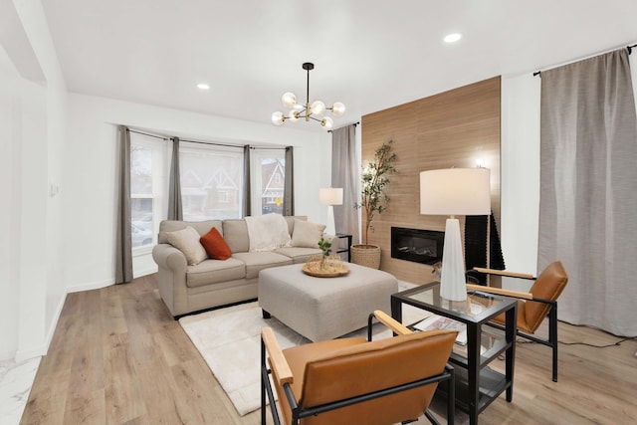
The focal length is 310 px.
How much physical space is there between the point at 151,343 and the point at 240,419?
1295 mm

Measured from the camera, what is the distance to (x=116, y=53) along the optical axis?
2.94m

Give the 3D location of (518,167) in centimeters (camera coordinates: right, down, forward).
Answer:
(224, -50, 344)

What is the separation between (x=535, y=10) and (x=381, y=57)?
124 centimetres

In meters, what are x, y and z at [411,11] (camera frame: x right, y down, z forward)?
(0.69, -1.49, 2.27)

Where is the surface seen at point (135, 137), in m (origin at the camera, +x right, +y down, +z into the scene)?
(-2.79, -1.14, 4.69)

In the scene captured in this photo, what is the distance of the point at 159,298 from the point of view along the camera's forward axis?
3.74 meters

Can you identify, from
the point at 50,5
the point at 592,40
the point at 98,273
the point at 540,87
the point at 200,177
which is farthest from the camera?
the point at 200,177

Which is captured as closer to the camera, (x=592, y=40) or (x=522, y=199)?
(x=592, y=40)

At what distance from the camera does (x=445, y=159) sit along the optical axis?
3.96 m

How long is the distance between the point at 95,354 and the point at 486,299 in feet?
9.51

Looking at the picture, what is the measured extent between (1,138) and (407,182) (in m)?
4.24

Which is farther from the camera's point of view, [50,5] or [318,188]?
[318,188]

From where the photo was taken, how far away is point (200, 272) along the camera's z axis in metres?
3.14

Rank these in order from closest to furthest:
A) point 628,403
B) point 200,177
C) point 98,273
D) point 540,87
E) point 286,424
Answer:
point 286,424 < point 628,403 < point 540,87 < point 98,273 < point 200,177

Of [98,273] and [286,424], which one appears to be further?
[98,273]

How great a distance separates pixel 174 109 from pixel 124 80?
1.16m

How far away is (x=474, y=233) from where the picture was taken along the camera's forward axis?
11.8ft

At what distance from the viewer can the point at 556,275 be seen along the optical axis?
2.01 metres

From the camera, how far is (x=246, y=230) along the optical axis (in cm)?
425

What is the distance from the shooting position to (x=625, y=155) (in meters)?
2.70

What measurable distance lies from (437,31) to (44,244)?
358cm

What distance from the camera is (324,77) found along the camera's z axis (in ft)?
11.6
